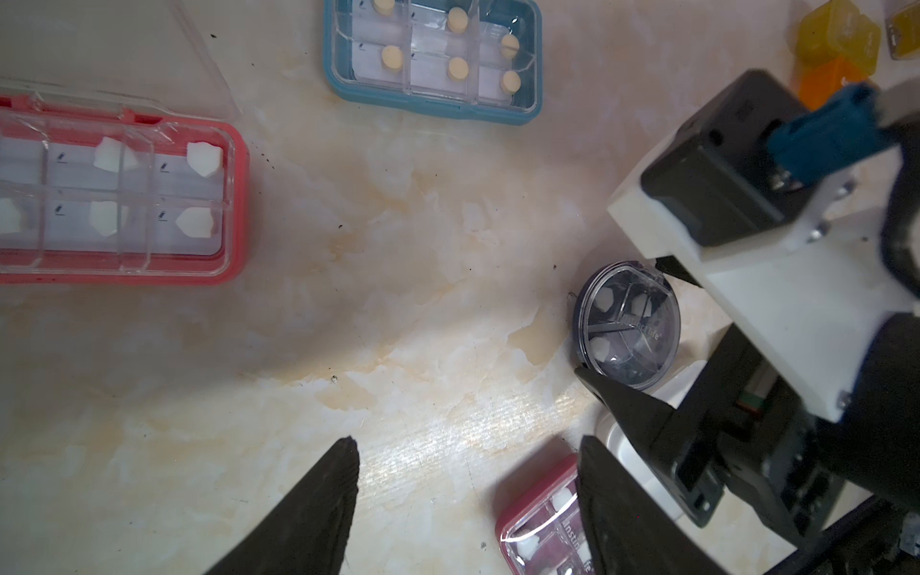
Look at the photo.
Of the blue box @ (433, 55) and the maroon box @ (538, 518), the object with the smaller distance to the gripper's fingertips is the maroon box.
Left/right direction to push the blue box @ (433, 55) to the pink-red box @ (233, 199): left.
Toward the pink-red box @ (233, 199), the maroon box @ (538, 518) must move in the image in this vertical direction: up.
